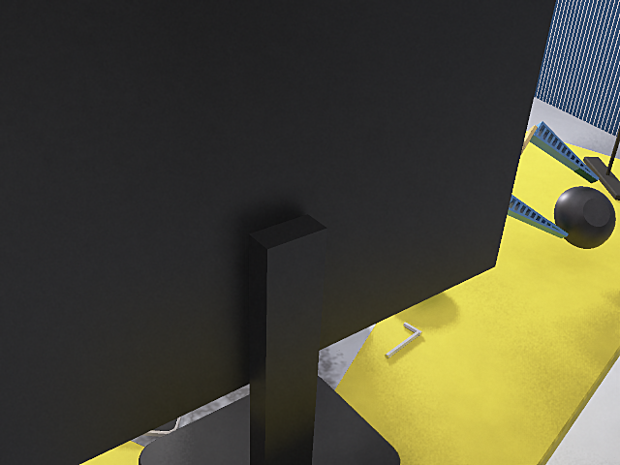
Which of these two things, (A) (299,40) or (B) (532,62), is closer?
(A) (299,40)

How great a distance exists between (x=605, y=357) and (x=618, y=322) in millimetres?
84

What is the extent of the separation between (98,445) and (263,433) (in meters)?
0.145

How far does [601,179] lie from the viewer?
122.9 centimetres

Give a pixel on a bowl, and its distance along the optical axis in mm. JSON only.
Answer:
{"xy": [585, 216], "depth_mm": 945}

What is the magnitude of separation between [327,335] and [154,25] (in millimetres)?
335

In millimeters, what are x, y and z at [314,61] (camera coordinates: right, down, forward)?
(3, -119, 463)

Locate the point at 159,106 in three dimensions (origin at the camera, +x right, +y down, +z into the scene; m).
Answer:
(-0.092, -0.077, 0.405)

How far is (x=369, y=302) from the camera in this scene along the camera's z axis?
633mm

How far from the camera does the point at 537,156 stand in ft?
4.344

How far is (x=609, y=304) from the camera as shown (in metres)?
0.912

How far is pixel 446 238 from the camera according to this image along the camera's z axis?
664mm

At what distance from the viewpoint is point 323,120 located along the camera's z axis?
0.492 m

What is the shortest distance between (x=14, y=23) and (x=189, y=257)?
0.195 metres

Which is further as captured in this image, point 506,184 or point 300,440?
point 506,184

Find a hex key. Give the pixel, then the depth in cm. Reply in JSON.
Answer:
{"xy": [406, 341], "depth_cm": 81.9}

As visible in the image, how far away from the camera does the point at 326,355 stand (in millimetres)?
799

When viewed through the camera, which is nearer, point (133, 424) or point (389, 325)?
point (133, 424)

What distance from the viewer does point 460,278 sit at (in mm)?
716
